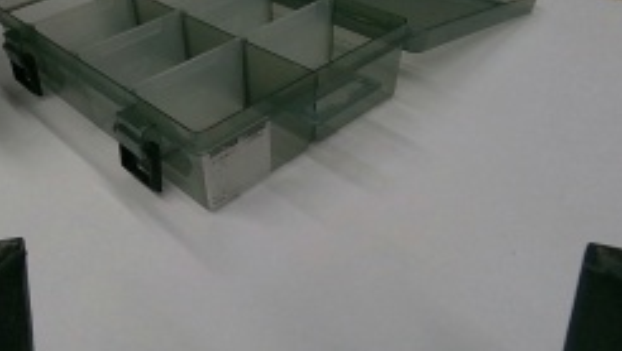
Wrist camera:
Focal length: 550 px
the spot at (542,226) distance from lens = 22.7 centimeters
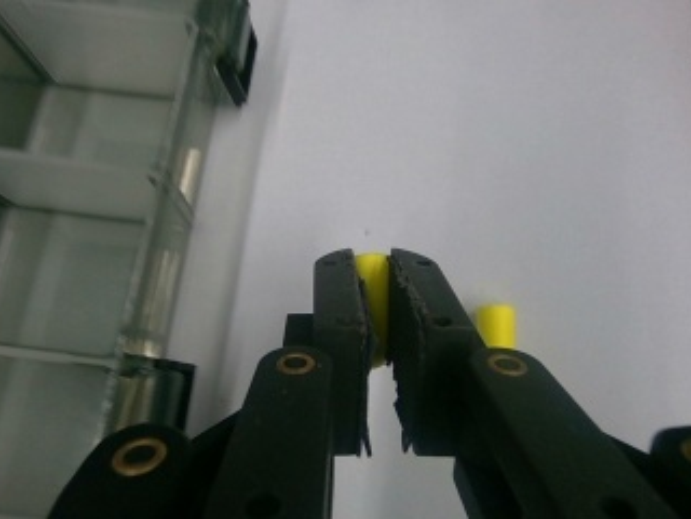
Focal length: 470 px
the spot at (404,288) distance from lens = 8.8 centimeters
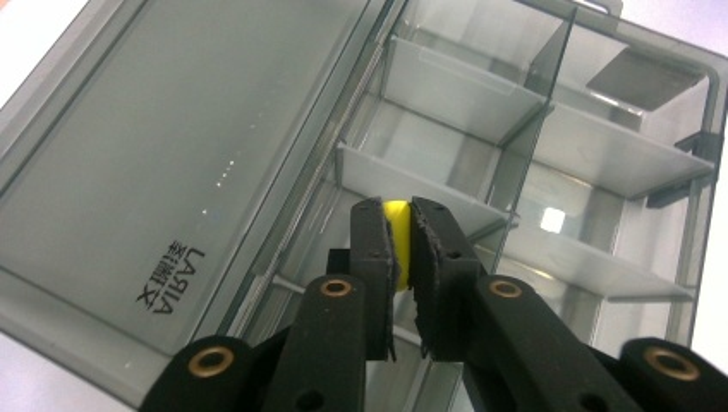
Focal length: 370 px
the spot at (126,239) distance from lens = 15.3 centimeters
